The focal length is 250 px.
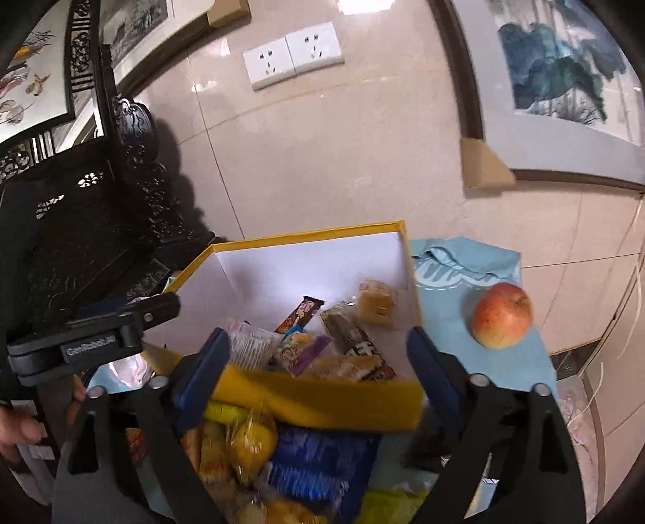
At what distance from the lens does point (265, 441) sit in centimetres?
16.3

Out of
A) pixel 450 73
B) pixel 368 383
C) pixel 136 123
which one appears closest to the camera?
pixel 368 383

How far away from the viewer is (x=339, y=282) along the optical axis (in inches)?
14.96

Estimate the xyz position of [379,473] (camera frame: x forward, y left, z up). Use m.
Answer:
(0.163, -0.054, -0.193)

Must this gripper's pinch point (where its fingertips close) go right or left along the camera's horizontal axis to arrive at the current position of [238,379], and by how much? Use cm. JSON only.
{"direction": "left", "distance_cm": 6.4}

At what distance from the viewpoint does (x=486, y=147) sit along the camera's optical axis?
0.284m

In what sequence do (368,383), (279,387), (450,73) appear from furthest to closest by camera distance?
(450,73) > (279,387) > (368,383)

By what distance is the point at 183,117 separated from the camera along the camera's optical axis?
403 millimetres

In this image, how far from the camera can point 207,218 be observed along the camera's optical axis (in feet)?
1.764

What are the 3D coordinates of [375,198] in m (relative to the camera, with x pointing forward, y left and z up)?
(0.432, -0.101, 0.119)

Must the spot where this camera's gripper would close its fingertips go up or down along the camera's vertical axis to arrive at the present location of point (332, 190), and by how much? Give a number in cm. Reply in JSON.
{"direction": "up", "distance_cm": 17.0}

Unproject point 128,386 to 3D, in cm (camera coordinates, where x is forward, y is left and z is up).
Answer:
(28.2, 31.8, -20.3)

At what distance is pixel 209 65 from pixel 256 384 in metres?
0.535

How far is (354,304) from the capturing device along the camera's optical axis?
0.347 meters

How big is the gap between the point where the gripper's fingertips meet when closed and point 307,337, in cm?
18.5

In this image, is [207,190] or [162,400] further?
[207,190]

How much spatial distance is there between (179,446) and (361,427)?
0.618 ft

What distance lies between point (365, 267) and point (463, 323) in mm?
161

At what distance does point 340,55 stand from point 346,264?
0.343m

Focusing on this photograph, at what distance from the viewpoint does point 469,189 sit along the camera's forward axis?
37.5cm

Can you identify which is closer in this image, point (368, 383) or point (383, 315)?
point (368, 383)

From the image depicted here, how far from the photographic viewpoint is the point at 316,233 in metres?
0.341

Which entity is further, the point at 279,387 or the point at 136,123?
the point at 136,123

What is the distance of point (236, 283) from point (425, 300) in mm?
324

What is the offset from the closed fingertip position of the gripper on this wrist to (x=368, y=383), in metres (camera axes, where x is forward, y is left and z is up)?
(0.007, -0.028, -0.036)

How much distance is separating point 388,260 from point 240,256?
23.5 centimetres

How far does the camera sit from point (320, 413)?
0.176m
